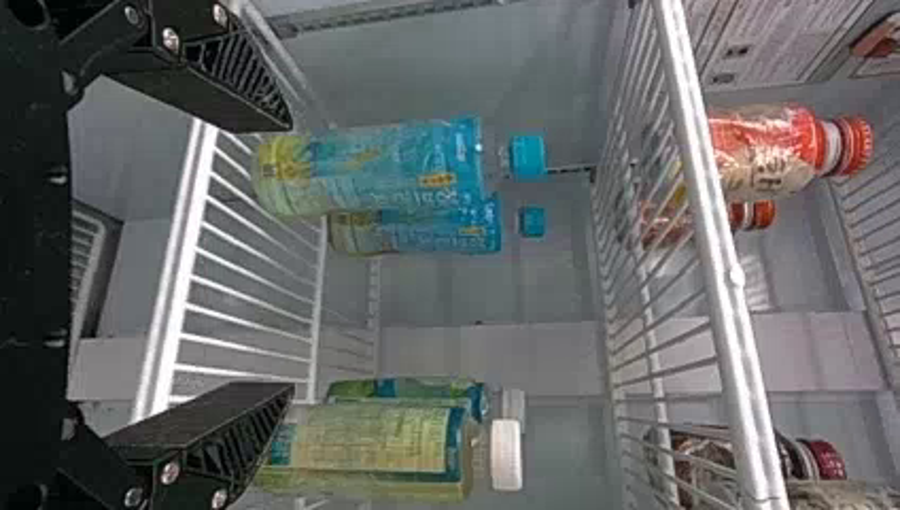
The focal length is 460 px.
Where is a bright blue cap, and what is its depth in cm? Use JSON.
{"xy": [527, 145], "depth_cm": 31.2}
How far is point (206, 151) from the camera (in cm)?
27.9
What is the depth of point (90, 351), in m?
0.646
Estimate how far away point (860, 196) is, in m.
0.516
